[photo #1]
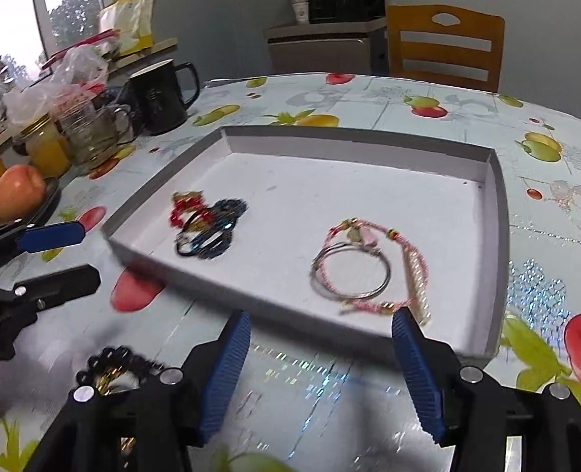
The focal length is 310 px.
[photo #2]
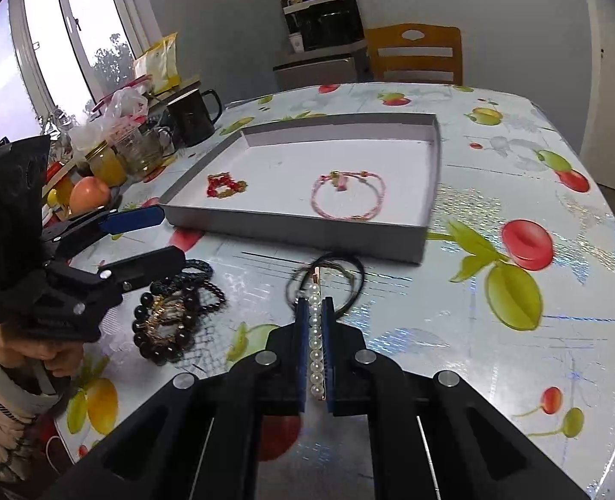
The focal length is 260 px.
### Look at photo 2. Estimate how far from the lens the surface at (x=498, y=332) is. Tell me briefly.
Estimated at 12.2 cm.

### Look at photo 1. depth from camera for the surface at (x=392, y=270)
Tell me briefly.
It's about 19.5 cm away.

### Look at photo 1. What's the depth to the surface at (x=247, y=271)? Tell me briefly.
The camera is 21.9 cm from the surface at (x=247, y=271).

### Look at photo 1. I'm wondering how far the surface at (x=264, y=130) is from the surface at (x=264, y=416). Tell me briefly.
Straight line: 27.4 cm.

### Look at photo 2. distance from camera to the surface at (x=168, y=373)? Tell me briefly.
The depth is 16.2 cm.

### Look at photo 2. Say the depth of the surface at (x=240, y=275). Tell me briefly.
Close to 21.2 cm.

